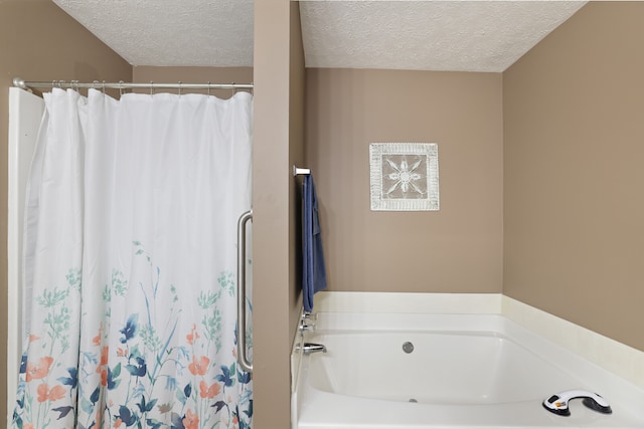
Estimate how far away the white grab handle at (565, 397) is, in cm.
129.6
